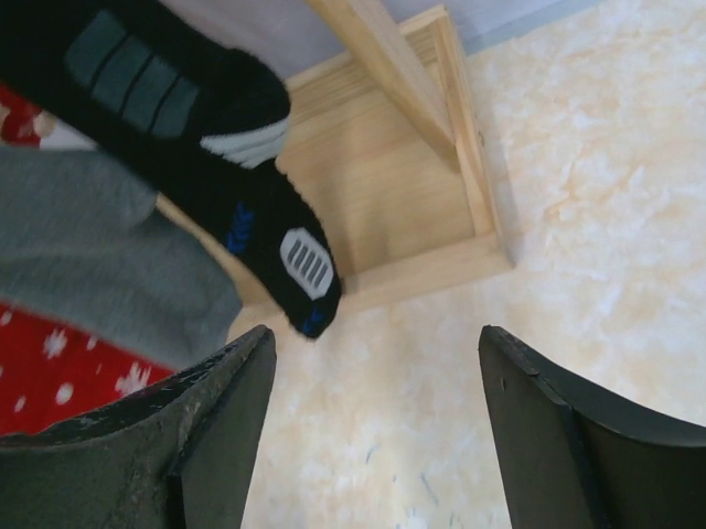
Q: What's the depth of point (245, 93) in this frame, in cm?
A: Approximately 26.1 cm.
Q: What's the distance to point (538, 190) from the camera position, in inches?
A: The camera is 14.7 in from point (538, 190).
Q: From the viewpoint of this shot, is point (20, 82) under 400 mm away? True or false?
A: true
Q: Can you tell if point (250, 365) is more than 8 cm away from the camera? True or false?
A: true
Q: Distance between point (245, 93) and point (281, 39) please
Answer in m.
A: ~0.232 m
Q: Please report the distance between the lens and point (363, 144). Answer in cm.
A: Approximately 47.4 cm.
